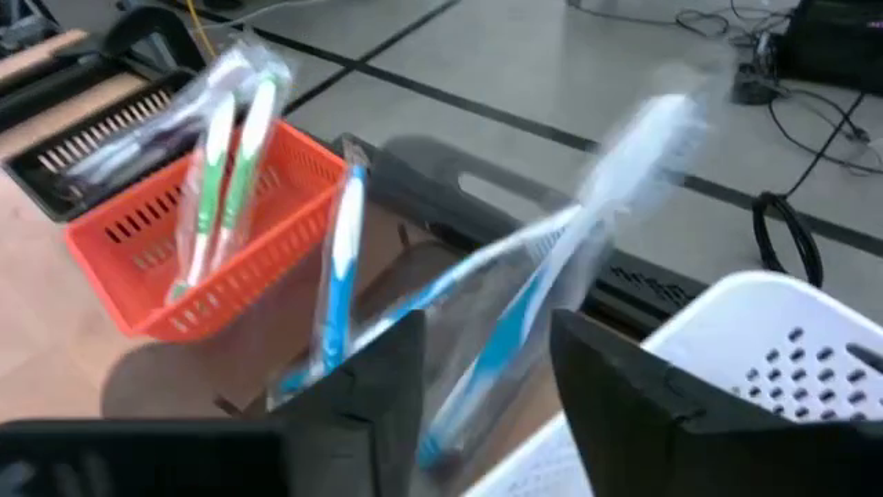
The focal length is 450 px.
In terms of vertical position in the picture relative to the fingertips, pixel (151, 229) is further up.
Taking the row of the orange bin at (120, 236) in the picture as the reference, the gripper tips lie below it.
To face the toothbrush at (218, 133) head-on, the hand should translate 6.5 in to the left and 0.9 in up.
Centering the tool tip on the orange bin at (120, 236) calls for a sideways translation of 8.8 in to the left.
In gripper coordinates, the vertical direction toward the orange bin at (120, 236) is down.
